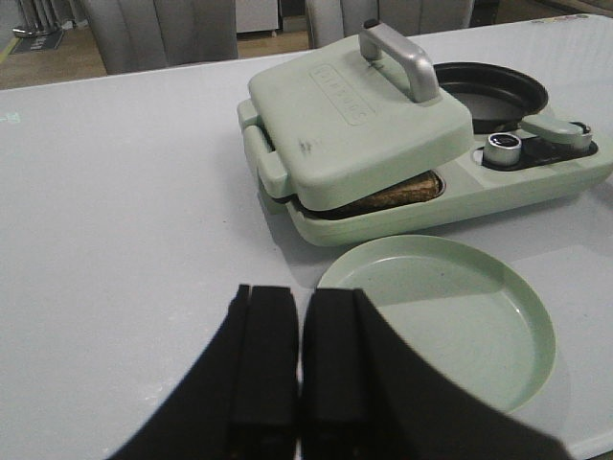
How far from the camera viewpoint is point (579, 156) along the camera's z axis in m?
0.473

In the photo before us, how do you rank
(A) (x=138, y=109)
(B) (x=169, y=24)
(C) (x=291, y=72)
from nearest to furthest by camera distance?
1. (C) (x=291, y=72)
2. (A) (x=138, y=109)
3. (B) (x=169, y=24)

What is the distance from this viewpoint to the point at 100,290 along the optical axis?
1.422 ft

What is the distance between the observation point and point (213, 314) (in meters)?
0.407

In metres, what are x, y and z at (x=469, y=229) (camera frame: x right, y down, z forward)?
(0.166, 0.021, 0.483)

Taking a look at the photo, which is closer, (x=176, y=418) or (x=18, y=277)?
(x=176, y=418)

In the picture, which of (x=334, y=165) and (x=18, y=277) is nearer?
(x=334, y=165)

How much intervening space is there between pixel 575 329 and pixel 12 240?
0.541 m

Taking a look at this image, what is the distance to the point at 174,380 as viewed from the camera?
357 millimetres

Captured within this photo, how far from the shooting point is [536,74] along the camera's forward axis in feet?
2.590

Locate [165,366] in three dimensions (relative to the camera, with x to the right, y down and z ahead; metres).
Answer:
(-0.111, 0.123, 0.367)

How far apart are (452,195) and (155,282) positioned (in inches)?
11.31

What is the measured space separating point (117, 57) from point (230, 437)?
5.428 feet

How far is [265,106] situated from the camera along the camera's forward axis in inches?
19.91

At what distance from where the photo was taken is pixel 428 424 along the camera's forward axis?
6.5 cm

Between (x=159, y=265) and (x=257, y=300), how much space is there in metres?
0.377

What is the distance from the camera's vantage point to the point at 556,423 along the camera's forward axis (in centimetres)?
32.1

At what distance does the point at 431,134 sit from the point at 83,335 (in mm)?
334

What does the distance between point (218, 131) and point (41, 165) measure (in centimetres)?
23.2

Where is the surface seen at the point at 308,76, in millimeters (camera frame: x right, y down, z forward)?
(2, -147, 524)

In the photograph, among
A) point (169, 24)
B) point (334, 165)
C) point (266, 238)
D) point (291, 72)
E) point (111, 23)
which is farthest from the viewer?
point (169, 24)

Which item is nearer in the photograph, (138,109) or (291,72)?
(291,72)

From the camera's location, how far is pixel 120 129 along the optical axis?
2.253ft
